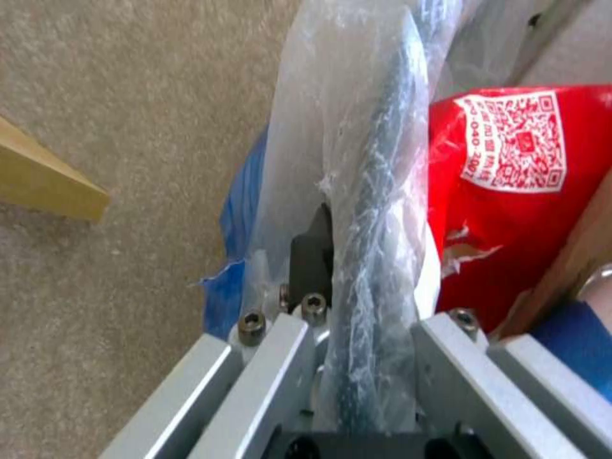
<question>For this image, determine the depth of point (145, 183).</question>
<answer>approximately 0.324 m</answer>
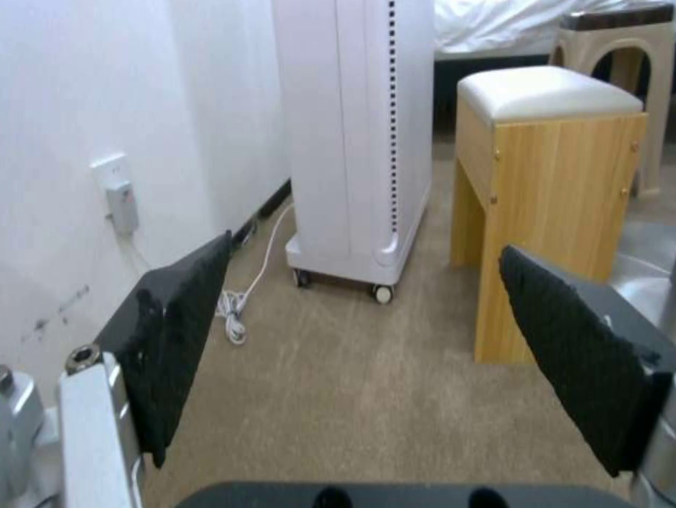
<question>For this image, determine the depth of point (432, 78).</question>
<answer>approximately 1.076 m</answer>
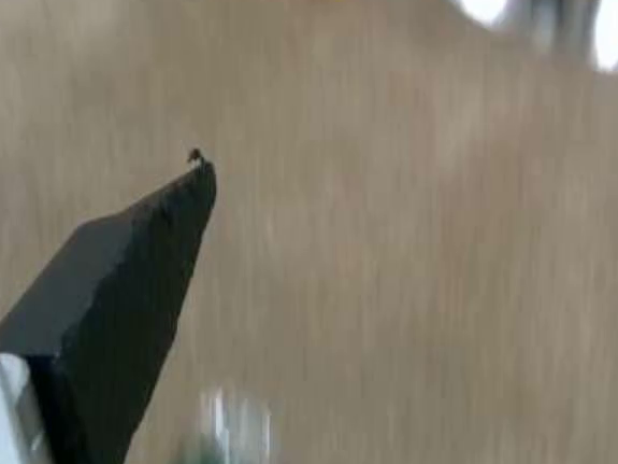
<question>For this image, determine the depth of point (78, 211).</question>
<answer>approximately 0.474 m</answer>
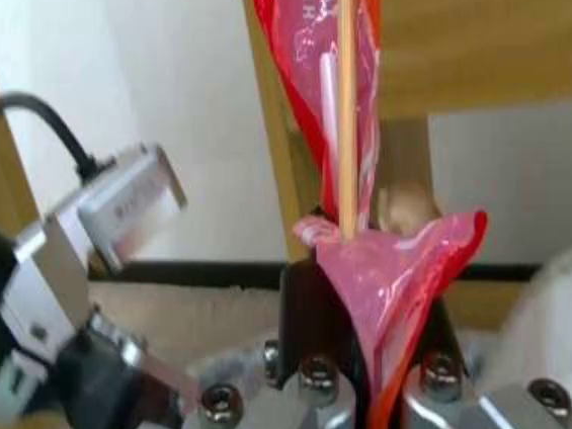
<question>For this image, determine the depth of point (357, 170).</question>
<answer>approximately 0.139 m</answer>
